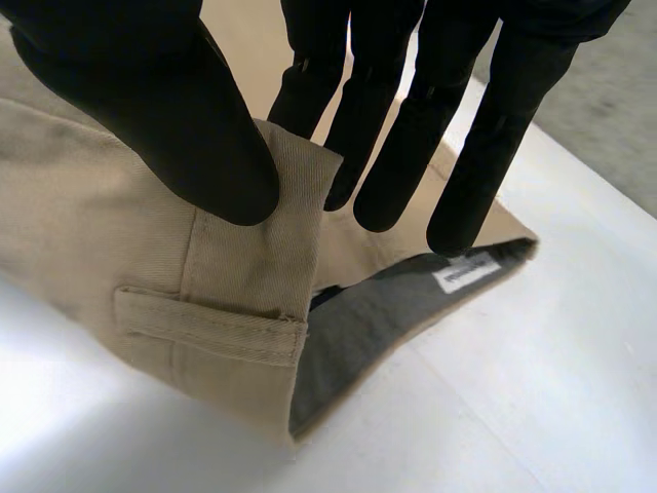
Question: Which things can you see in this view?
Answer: I can see black gripper fingers, a tan garment with a belt loop and a white label inside, a white surface, and a grey area in the background.

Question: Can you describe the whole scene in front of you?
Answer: Your black, finger-like gripper reaches in from the top over a tan piece of clothing with a dark grey lining at its open waistband. The clothing lies on a smooth white surface, and a blurry grey area shows at the top right.

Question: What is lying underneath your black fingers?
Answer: A tan garment is beneath your black fingers, resting on a white surface.

Question: Can you see whether point [16, 411] or the small white label near [464, 273] is farther from the camera?
Answer: small white label near [464, 273]

Question: What's the range from the camera to point [443, 477]? (in millimetres) Leave out the unit.
Answer: 190

Question: Which object lies further away from the lens, point [566, 230] or point [424, 439]?
Answer: point [566, 230]

Question: How far does point [26, 315] sit from the small white label near [464, 273]? (in millimetres) Leave out the unit.
Answer: 250

